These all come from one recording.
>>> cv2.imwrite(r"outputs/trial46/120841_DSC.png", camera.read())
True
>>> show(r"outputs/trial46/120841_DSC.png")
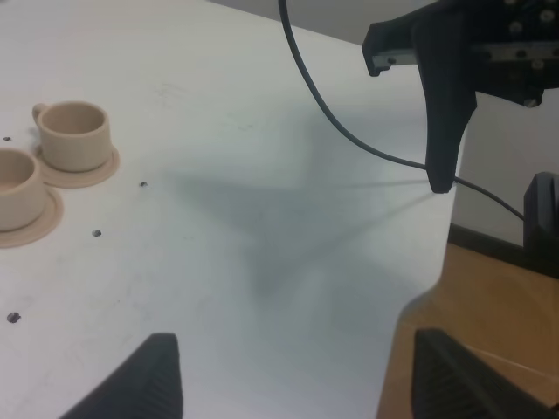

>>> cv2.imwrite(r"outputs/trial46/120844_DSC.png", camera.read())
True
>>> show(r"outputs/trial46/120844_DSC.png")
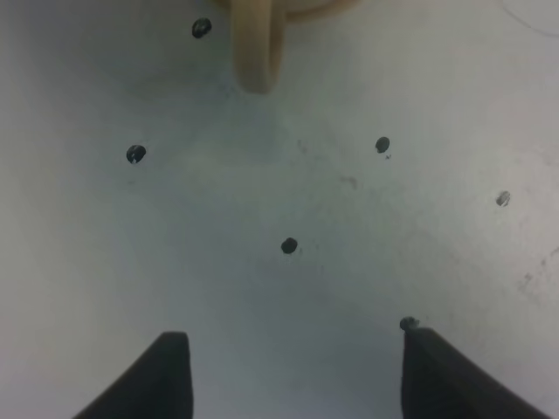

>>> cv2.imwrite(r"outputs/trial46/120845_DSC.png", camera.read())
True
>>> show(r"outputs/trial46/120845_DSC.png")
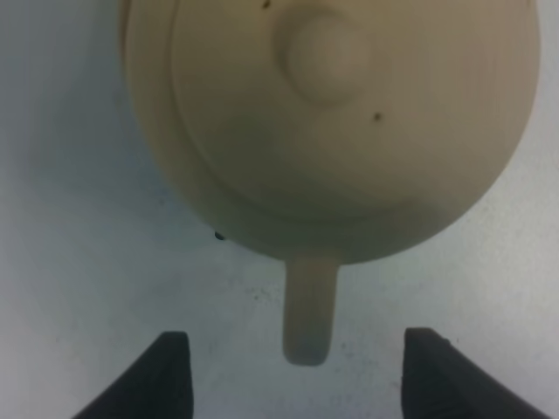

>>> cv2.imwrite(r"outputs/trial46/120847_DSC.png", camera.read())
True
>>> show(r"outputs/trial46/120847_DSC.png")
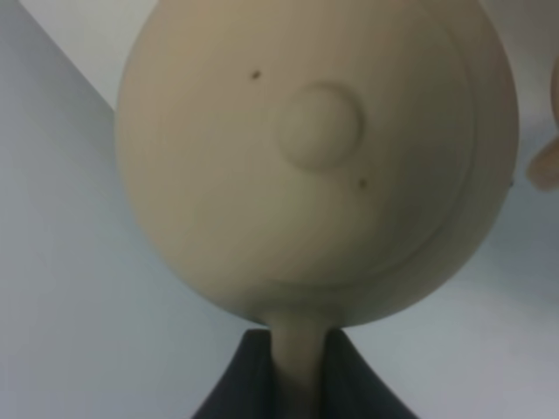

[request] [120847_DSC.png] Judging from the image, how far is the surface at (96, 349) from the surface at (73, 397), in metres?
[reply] I get 0.032 m.
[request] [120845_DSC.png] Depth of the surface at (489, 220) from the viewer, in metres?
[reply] Looks like 0.198 m.
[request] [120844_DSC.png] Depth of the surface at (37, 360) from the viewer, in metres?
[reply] Roughly 0.214 m from the viewpoint.
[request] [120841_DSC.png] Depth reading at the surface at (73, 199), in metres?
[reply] Maybe 0.455 m.
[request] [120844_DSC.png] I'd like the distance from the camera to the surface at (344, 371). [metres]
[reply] It's 0.232 m away.
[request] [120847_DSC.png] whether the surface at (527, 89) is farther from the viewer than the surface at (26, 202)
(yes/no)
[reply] no
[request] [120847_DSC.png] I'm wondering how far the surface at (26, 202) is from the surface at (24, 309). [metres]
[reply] approx 0.068 m
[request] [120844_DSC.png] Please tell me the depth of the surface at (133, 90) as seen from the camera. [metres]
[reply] 0.209 m.
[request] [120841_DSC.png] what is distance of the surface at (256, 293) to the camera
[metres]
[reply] The surface at (256, 293) sits about 0.406 m away.
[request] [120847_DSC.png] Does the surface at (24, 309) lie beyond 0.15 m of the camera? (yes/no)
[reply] yes
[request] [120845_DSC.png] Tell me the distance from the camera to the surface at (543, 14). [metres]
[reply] Depth: 0.180 m.
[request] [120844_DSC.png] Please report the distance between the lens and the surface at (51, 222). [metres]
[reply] Looks like 0.211 m.
